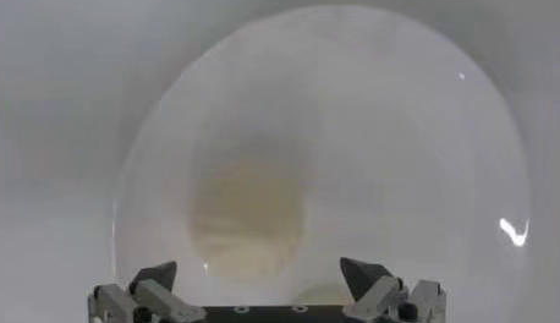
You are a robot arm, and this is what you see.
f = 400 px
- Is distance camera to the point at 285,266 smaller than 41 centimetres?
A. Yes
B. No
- A
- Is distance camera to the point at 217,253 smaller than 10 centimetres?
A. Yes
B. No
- B
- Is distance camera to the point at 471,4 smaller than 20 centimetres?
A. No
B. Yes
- A
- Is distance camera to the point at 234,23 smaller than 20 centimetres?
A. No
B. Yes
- A
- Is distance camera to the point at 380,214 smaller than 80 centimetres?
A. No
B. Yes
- B
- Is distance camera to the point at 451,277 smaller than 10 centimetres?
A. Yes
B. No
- B
